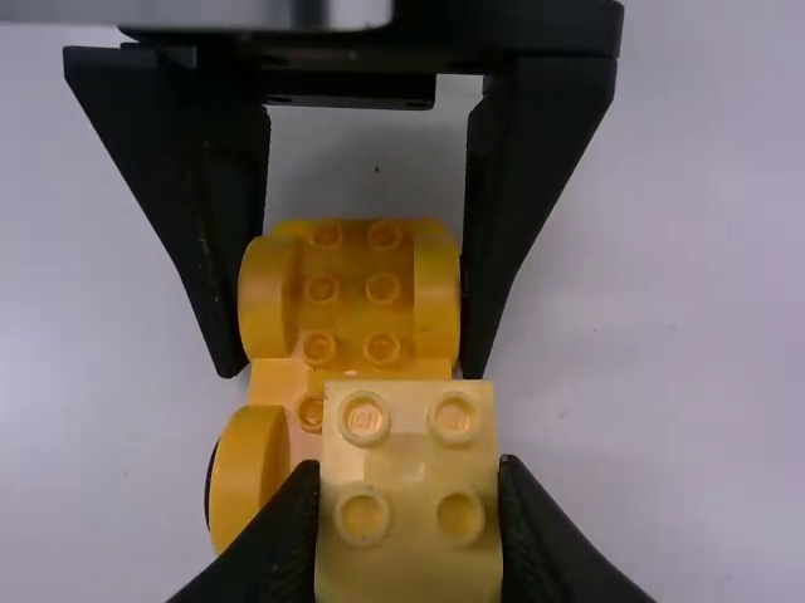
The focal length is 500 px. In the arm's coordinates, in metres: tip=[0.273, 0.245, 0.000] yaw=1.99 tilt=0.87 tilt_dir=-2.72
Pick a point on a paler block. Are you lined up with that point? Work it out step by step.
Paler block: pixel (409, 434)
Going straight down, the gripper lands at: (407, 487)
Offset right in the picture ≈ 0.001 m
Offset up in the picture ≈ 0.009 m
Picture right, in the arm's axes = (cos(yaw), sin(yaw)) = (cos(1.99), sin(1.99)) = (-0.407, 0.913)
Picture up, in the arm's axes = (-sin(yaw), cos(yaw)) = (-0.913, -0.407)
Move = offset right × picture right + offset up × picture up = 0.001 × (-0.407, 0.913) + 0.009 × (-0.913, -0.407) = (-0.009, -0.003) m
New position = tip + move = (0.273, 0.245) + (-0.009, -0.003) = (0.264, 0.242) m
Length of the move = √((-0.009)² + (-0.003)²) = 0.009 m
Lined up (within 0.02 m)? 0.009 < 0.02, so yes
